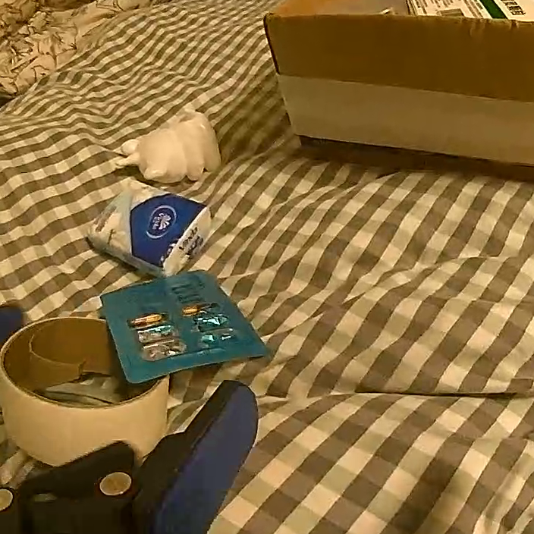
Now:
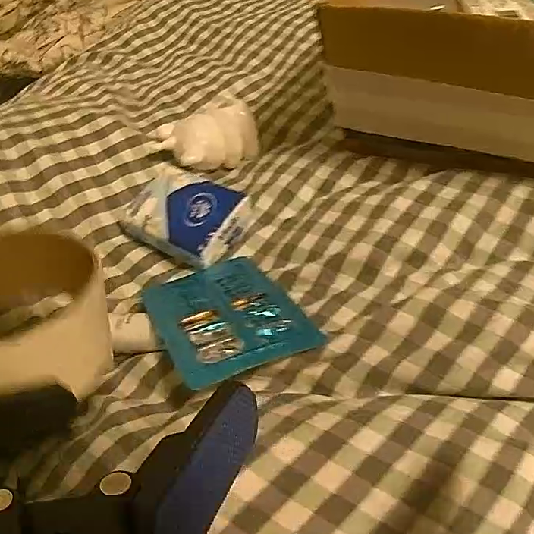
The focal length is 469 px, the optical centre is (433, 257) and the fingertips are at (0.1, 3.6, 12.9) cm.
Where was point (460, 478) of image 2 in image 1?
[401, 474]
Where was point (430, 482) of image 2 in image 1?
[372, 479]
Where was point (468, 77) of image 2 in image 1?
[413, 78]
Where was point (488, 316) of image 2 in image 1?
[434, 314]
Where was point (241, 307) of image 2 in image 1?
[191, 314]
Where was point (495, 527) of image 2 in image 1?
[438, 523]
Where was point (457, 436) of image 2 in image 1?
[400, 433]
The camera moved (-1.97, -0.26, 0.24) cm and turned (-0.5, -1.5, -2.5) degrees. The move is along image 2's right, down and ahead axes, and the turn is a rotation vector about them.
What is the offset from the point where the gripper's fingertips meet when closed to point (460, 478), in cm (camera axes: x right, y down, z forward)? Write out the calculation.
Same point in image 1: (401, 474)
Lens distortion: too large to triangulate
Depth by eye ≈ 15.3 cm
Right of the camera ≈ 0.9 cm
Down from the camera ≈ 7.8 cm
From the fingertips = (right, down, depth) − fingertips = (0.9, 7.8, 15.3) − (0.1, 3.6, 12.9) = (0.8, 4.2, 2.4) cm
Between the fingers? no
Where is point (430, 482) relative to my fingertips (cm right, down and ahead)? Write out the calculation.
Same point in image 1: (372, 479)
Lens distortion: too large to triangulate
Depth by eye ≈ 15.1 cm
Right of the camera ≈ -0.1 cm
Down from the camera ≈ 7.9 cm
From the fingertips = (right, down, depth) − fingertips = (-0.1, 7.9, 15.1) − (0.1, 3.6, 12.9) = (-0.2, 4.3, 2.2) cm
Between the fingers? no
